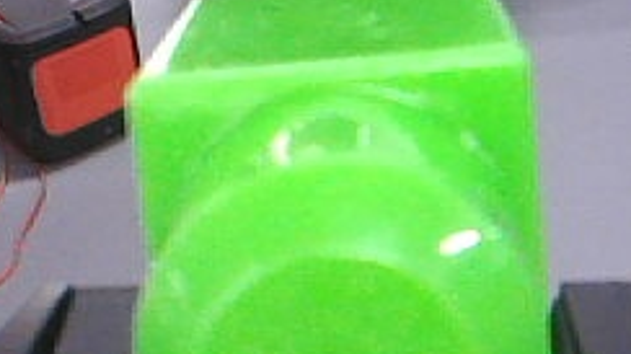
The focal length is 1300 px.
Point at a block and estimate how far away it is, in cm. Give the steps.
Position in the image: (340, 192)
Edges: (134, 346), (549, 319)
Size in the image = sqrt((549 - 134)^2 + (346 - 319)^2) = 416 px
Physical size ≈ 2.9 cm
Distance = focal length * physical size / size in the image = 1300 * 2.9 / 416 = 9.1 cm
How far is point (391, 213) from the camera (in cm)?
8.9
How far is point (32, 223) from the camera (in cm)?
191.6
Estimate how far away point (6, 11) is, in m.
1.973
